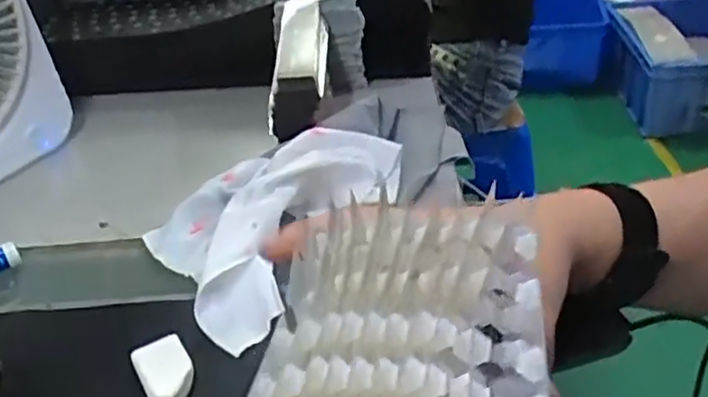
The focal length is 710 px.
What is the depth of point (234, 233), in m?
0.424
